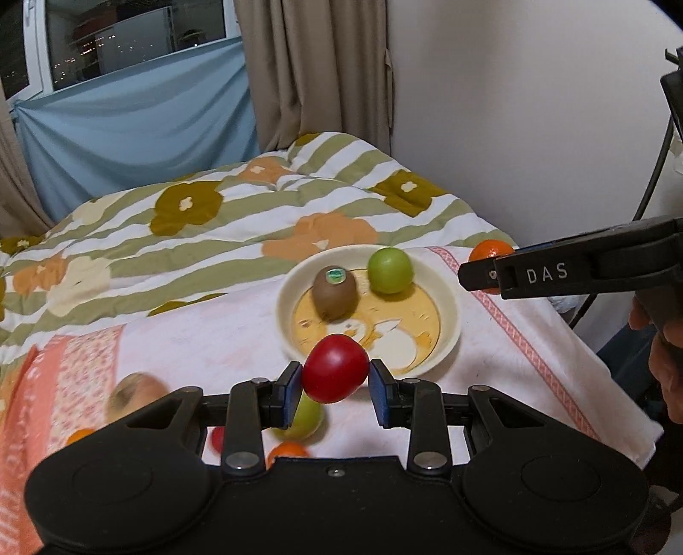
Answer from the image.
[INFO] the green apple at (389, 267) physical width: 0.051 m
[INFO] the small red fruit at (335, 369) physical width: 0.034 m
[INFO] farther one between the green apple at (389, 267) and the small red fruit at (335, 369): The green apple
[INFO] the small red fruit at (335, 369) → the green apple at (389, 267) length: 0.225 m
